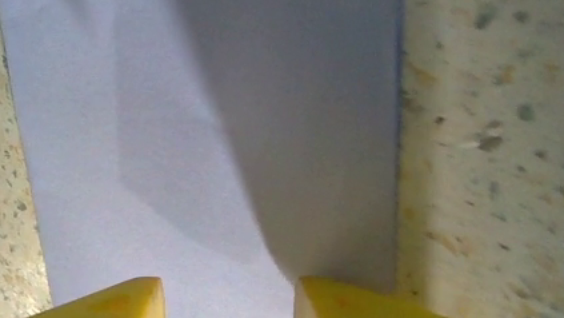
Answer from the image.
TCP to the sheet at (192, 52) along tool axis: 24 mm
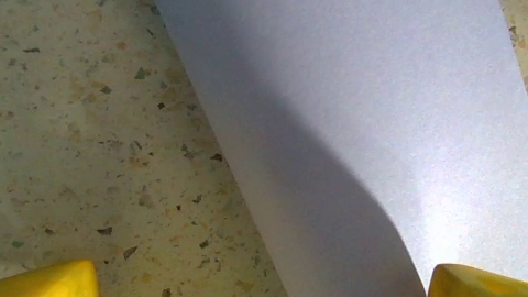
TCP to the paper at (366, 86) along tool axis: 28 mm
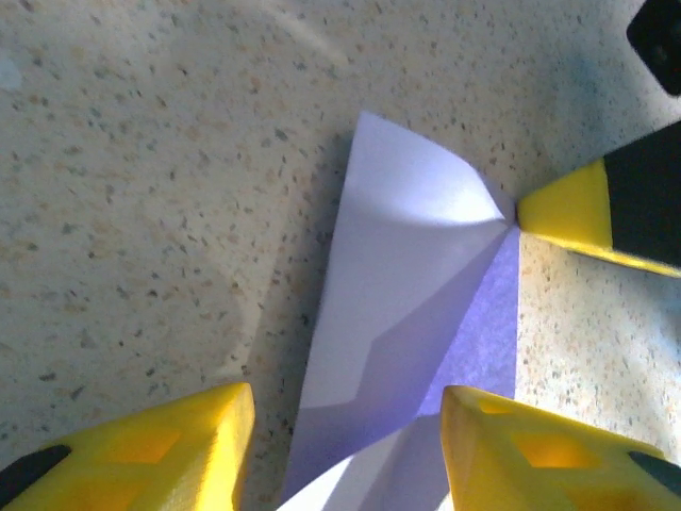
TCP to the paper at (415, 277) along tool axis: 66 mm
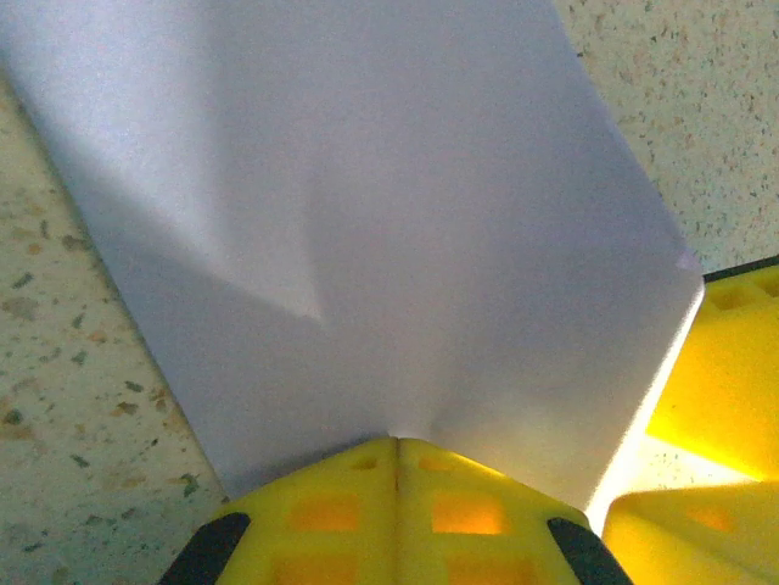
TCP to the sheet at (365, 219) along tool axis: 13 mm
